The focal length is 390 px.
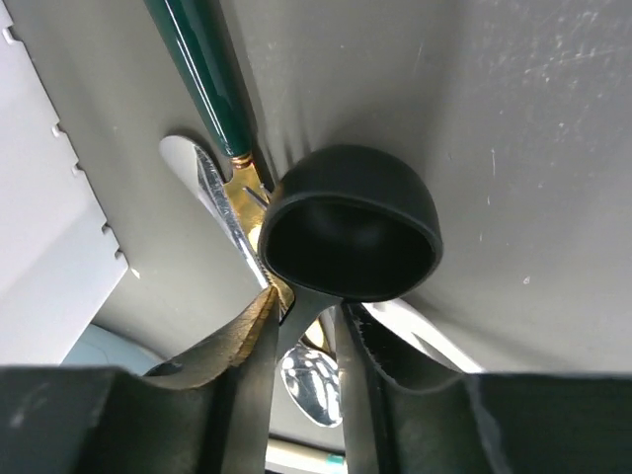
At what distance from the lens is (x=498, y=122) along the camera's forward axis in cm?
9.4

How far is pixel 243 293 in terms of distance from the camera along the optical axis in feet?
0.58

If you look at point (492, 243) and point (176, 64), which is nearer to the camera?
point (176, 64)

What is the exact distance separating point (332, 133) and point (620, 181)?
0.07 meters

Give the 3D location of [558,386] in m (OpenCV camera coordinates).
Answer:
(0.021, 0.013, 0.033)

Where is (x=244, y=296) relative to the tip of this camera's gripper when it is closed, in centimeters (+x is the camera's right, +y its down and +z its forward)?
(-2.9, 0.6, 2.8)

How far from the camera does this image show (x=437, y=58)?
8.7 centimetres

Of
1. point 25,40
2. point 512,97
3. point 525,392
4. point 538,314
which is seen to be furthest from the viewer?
point 538,314

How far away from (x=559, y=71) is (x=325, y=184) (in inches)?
2.24

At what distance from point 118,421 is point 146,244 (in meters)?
0.15

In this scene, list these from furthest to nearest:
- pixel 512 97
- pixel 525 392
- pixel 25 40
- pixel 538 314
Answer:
pixel 538 314 > pixel 25 40 > pixel 512 97 > pixel 525 392

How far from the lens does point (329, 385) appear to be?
0.20 metres

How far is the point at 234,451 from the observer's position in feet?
0.21

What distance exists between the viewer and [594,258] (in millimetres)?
113

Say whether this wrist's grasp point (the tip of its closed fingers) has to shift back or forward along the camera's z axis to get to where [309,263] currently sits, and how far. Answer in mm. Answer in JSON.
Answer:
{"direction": "back", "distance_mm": 26}

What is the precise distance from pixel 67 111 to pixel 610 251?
17.4 centimetres

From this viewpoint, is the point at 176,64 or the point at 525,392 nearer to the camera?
the point at 525,392

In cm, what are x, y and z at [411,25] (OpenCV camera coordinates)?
(2.1, -4.7, 8.4)

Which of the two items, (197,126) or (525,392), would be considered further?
(197,126)

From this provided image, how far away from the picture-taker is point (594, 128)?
8.9 centimetres

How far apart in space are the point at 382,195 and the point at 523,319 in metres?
0.08

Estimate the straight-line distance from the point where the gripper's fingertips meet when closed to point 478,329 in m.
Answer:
0.07

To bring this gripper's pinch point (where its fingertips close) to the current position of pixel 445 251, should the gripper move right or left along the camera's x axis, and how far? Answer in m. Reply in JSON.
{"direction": "right", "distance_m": 0.046}

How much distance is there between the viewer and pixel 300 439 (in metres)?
0.30

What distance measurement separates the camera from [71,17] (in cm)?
10.3

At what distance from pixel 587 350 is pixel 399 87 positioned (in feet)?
0.40

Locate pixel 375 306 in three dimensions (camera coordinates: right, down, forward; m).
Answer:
(0.022, 0.024, 0.140)
